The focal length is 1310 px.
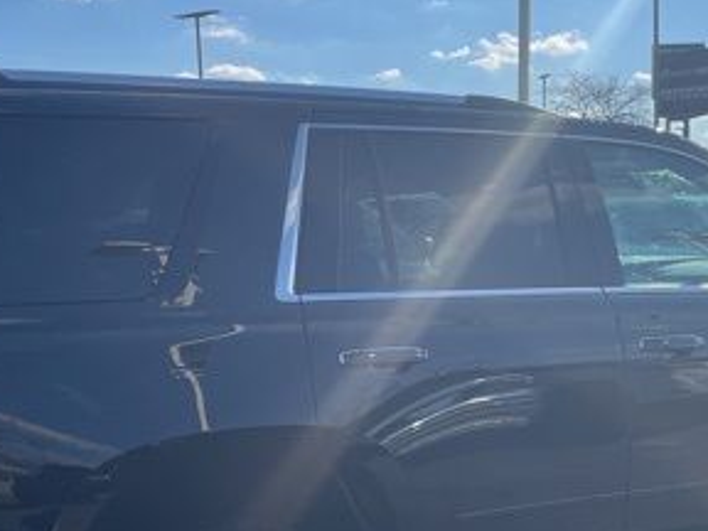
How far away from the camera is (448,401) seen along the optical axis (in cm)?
368

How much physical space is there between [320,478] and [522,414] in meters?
0.70

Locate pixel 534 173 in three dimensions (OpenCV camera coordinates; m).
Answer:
(0.57, -0.29, 4.19)

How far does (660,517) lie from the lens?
4.20 metres

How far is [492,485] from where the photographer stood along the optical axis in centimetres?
378

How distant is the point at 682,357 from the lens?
4.21 meters

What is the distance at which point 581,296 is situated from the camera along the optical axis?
4.07 meters

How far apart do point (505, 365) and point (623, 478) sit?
0.62 meters

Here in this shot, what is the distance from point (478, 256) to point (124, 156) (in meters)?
1.14

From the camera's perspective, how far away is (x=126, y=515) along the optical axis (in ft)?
10.6

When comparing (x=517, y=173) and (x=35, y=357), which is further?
(x=517, y=173)

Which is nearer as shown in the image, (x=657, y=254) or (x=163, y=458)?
(x=163, y=458)

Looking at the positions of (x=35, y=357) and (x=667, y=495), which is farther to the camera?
(x=667, y=495)

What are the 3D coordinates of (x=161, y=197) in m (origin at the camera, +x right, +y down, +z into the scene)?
(-0.51, -0.18, 3.47)

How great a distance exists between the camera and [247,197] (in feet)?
11.8

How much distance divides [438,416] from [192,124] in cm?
105

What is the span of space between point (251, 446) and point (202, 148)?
2.70 ft

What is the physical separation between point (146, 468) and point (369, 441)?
644 millimetres

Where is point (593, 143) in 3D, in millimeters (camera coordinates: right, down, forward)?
(786, -396, 4341)

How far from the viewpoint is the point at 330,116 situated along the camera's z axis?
151 inches

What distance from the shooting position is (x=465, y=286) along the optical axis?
153 inches
